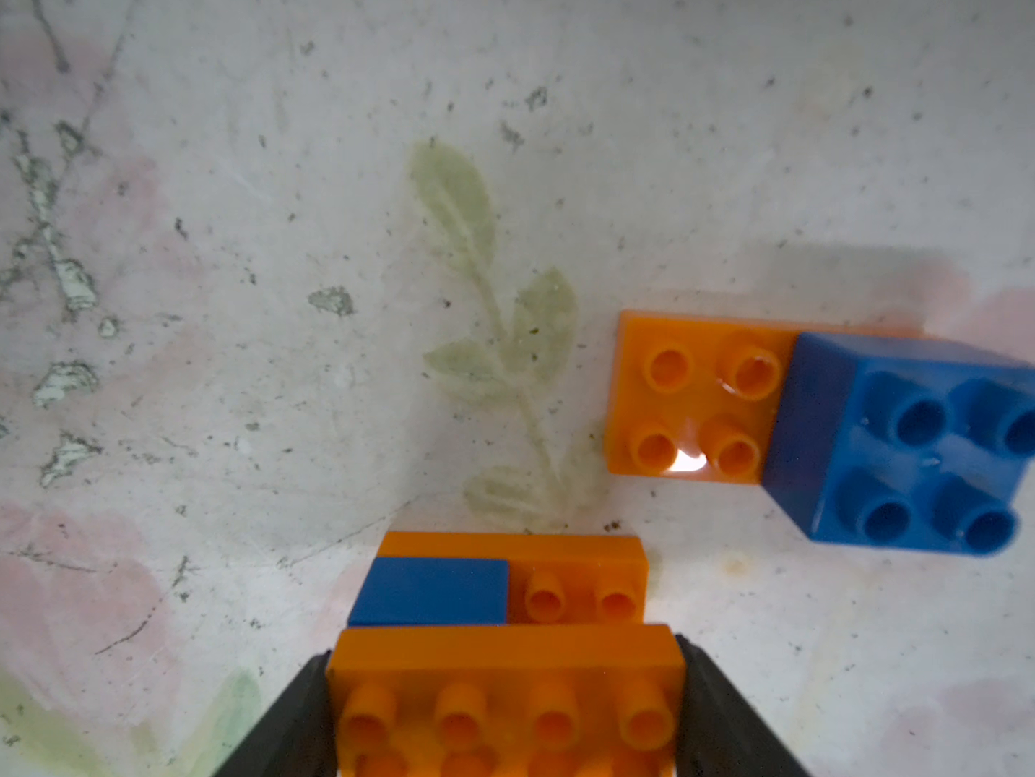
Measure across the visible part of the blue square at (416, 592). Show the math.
Real size ~ 3.1 cm
Edges: (360, 592), (507, 592)
Apparent size = 507 - 360 = 147 px
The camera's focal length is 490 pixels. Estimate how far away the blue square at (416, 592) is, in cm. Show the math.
Depth = focal length * real size / apparent size = 490 * 3.1 / 147 = 10.3 cm
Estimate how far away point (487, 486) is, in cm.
11.8
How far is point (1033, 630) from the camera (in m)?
0.122
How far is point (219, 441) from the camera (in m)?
0.118
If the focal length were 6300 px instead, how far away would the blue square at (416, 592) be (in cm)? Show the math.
Depth = focal length * real size / apparent size = 6300 * 3.1 / 147 = 132.9 cm
